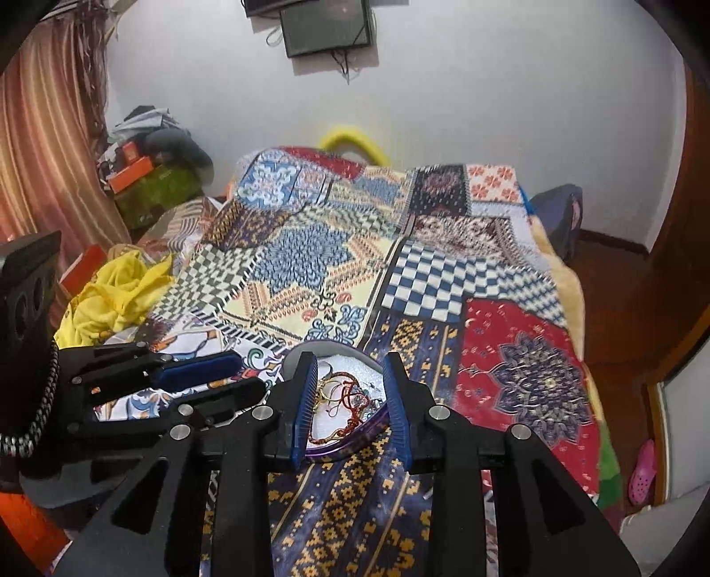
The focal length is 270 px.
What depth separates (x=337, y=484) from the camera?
0.167 m

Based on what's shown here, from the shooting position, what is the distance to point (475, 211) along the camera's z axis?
526mm

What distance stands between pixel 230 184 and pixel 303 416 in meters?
0.758

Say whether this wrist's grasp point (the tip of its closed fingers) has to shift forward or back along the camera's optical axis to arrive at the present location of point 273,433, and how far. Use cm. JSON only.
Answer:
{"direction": "back", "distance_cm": 5.8}

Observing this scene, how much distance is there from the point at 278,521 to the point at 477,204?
0.630 metres

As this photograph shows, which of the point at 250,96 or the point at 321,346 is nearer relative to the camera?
the point at 321,346

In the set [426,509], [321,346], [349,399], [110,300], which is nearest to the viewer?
[426,509]

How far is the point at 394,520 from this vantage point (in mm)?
137

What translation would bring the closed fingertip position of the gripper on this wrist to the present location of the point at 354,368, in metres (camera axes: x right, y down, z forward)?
(0.006, 0.025, 0.090)

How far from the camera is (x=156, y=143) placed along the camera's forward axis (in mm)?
1119

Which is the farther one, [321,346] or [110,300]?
[110,300]

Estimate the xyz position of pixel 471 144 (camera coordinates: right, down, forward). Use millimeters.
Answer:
(603, -720, 1081)

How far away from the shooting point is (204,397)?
0.114 meters

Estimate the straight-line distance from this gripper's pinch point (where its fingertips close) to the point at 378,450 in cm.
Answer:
10.2

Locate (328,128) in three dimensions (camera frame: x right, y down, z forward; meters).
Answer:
(-0.088, -0.838, 1.206)

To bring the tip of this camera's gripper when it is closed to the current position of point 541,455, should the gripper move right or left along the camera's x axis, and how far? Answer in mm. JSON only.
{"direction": "right", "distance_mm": 52}

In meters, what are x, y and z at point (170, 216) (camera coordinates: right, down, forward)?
(-0.792, -0.349, 1.017)

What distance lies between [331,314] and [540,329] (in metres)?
0.232

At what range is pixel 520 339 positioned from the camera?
0.225m

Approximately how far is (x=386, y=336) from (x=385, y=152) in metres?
1.241

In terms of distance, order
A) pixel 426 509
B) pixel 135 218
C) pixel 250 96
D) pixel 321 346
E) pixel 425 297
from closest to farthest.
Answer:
pixel 426 509, pixel 321 346, pixel 425 297, pixel 250 96, pixel 135 218

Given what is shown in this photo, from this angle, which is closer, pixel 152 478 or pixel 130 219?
pixel 152 478

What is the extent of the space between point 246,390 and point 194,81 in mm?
1803

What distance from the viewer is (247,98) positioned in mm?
1135

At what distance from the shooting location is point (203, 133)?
1.319 meters

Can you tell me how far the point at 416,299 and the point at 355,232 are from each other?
137mm

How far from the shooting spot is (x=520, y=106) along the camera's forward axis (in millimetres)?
853
